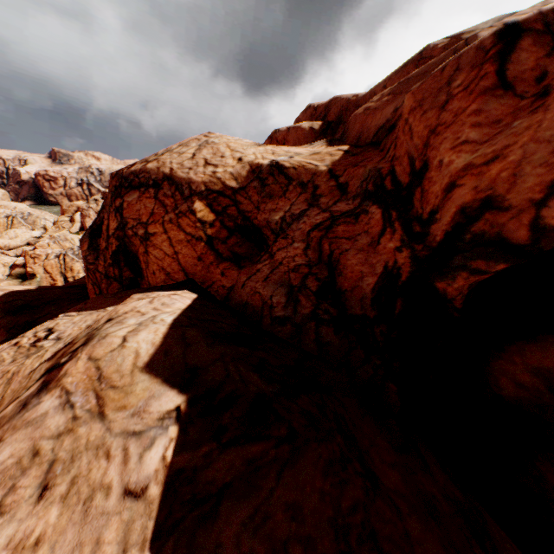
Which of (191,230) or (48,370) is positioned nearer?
(48,370)

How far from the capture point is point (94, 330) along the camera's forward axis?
7.37 metres

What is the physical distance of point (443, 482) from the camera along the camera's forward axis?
173 inches

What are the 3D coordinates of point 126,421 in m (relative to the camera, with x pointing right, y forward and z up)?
(-2.62, 4.83, -2.51)

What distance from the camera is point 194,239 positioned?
10.3 metres

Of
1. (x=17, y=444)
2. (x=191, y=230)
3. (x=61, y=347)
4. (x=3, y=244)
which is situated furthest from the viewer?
(x=3, y=244)

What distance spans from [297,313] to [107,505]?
5.58 metres

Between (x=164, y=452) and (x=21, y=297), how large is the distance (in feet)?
59.0

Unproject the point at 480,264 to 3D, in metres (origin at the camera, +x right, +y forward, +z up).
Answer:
(4.06, 5.52, 0.25)

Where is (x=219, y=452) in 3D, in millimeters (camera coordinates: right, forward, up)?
(-892, 4293, -2717)

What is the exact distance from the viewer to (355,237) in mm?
8094

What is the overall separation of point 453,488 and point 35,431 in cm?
706

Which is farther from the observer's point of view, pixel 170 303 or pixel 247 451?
pixel 170 303

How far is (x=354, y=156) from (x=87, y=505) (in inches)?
427

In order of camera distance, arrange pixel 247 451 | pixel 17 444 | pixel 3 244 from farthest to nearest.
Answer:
pixel 3 244 > pixel 17 444 > pixel 247 451

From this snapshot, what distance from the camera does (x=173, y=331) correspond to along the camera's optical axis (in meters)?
6.54

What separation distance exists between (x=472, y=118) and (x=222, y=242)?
7.92 metres

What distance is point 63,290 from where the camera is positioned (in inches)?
718

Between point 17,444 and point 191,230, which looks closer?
point 17,444

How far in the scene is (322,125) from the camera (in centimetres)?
2039

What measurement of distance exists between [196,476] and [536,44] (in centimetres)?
923

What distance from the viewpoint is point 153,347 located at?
19.9 feet

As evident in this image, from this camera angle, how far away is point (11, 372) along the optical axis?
23.6 ft
